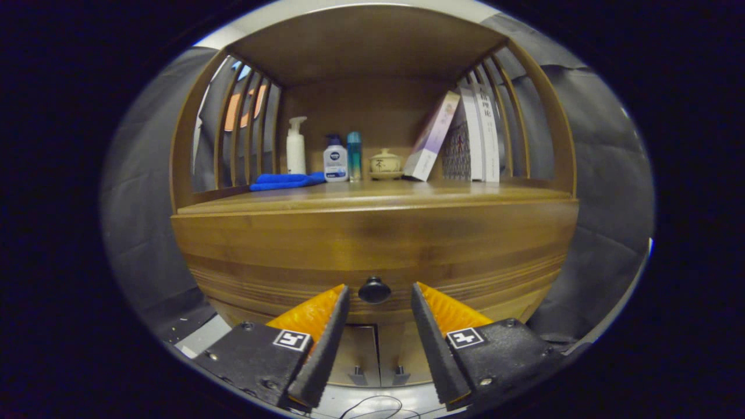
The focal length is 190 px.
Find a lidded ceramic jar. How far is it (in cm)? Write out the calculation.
Position in the image: (385, 163)
Edges: (369, 164), (401, 164)
Size in pixels = 401 − 369 = 32 px
Physical size ≈ 7.6 cm
Depth = focal length × physical size ÷ size in pixels = 190 × 7.6 ÷ 32 = 45.1 cm
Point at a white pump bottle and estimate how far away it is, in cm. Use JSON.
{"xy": [295, 146], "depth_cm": 39.9}
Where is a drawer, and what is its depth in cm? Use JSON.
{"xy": [372, 247], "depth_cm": 15.8}
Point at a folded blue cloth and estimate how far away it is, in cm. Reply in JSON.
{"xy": [285, 181], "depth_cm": 35.8}
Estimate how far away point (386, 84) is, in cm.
43.1
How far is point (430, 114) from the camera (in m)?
0.405
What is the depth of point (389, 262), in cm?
16.3
